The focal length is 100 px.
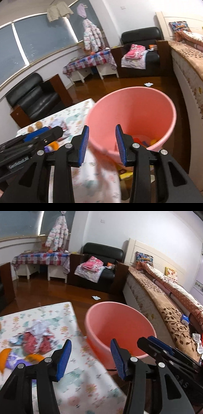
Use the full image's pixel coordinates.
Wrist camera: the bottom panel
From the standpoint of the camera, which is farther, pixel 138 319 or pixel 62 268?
pixel 62 268

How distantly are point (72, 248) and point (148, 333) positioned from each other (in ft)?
6.941

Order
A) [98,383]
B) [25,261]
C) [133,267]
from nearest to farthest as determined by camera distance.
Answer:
[98,383]
[25,261]
[133,267]

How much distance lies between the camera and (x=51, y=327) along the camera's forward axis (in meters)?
0.241

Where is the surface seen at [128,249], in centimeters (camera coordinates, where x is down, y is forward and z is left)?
(-126.0, 160.6, -56.8)

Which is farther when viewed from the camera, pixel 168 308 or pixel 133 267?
pixel 133 267

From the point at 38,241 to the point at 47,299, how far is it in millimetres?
1895

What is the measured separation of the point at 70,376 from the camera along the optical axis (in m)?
0.158

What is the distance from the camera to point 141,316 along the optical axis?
1.101ft

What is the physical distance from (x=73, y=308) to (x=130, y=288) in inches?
29.97

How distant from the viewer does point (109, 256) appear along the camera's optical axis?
1.648 meters

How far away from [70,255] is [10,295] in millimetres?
1030

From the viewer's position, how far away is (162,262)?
5.380 feet

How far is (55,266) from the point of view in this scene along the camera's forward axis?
1.397 meters

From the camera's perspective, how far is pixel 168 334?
0.436 meters

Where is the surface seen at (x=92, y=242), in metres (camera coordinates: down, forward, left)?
(-1.484, 1.664, 0.139)

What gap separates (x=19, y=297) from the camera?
101.0 cm
